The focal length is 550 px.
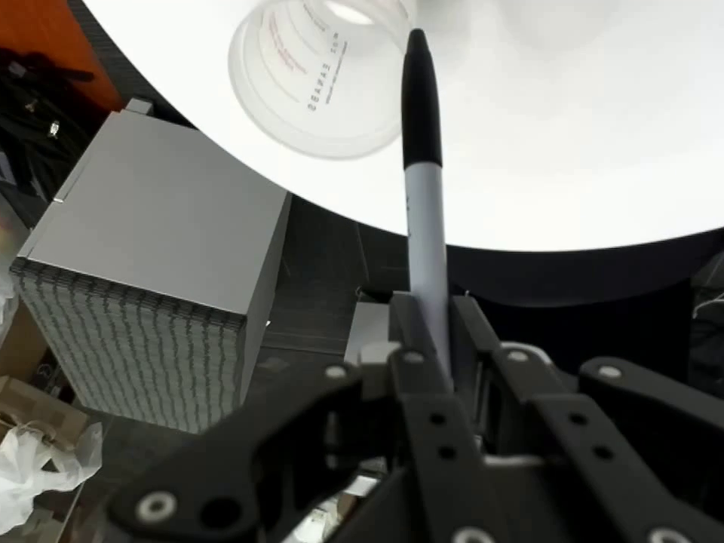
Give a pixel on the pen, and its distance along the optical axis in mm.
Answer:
[424, 204], 167 mm

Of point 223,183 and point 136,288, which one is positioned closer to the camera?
point 136,288

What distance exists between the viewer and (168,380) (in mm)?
1525

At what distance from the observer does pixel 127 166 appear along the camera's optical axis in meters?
1.28

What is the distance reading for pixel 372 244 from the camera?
5.668ft

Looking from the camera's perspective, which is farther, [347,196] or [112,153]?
[112,153]

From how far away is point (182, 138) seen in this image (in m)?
1.37

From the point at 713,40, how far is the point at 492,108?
131mm

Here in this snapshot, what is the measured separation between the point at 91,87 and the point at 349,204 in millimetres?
1192

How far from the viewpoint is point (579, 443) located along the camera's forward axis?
9.3cm

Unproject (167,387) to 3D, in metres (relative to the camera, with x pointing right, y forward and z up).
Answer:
(-0.565, 1.575, -0.335)

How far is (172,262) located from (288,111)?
96.6cm

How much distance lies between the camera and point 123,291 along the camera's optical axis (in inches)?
45.76

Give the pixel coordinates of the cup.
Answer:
[323, 84]

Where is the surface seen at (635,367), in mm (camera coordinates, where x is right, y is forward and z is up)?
(60, 126, -21)

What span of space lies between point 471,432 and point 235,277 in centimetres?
118.0

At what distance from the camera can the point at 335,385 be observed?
115 millimetres

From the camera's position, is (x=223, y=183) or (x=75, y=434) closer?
(x=223, y=183)

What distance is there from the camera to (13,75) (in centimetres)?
132.1
